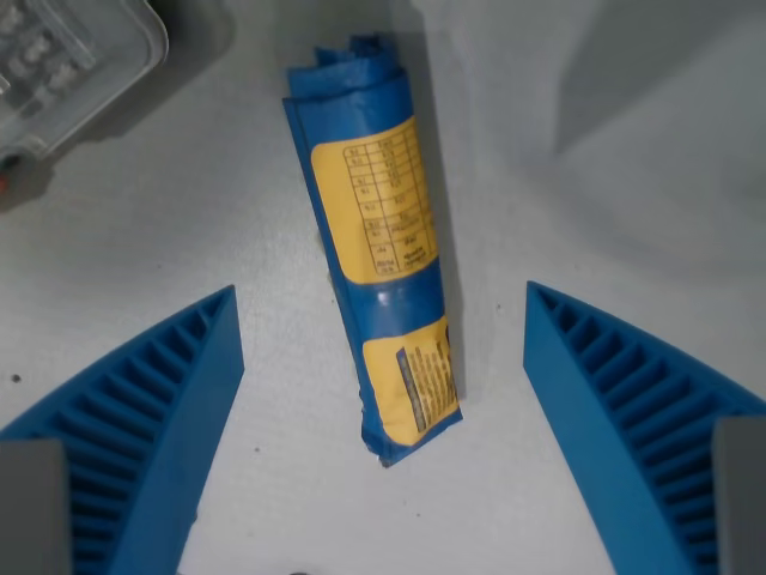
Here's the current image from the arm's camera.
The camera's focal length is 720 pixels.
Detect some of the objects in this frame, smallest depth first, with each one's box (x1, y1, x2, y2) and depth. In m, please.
1. clear plastic container: [0, 0, 169, 171], 0.216 m
2. blue plastic packet: [284, 36, 462, 465], 0.217 m

